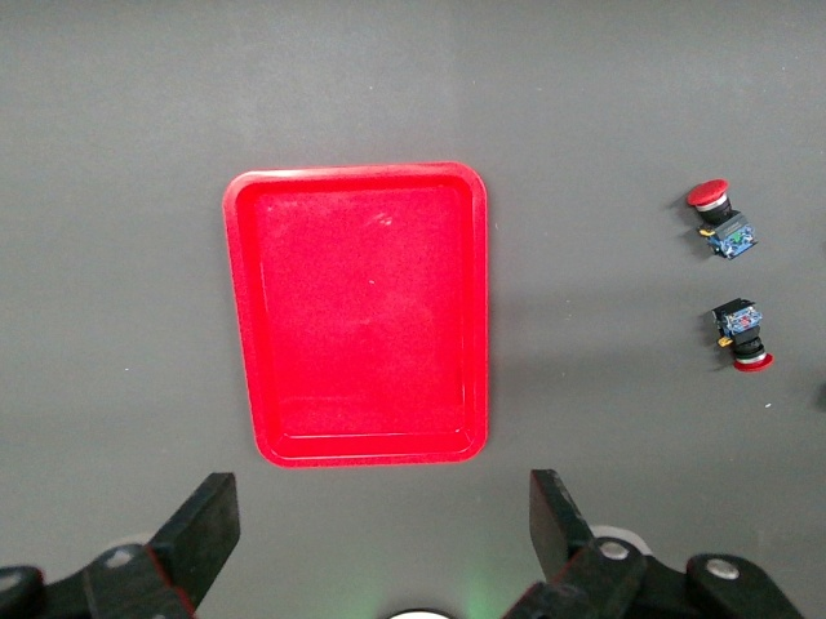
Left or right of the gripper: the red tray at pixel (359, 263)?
With respect to the fingers, the red tray at pixel (359, 263) is located on the left.
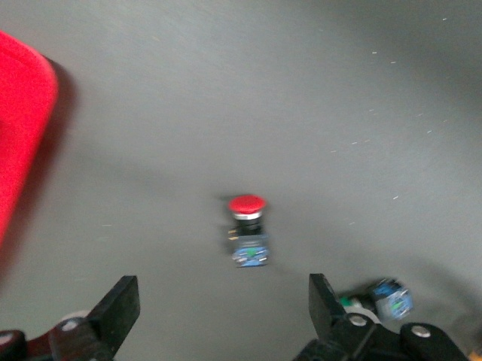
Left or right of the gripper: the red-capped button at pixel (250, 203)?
With respect to the fingers, the red-capped button at pixel (250, 203) is located on the right.
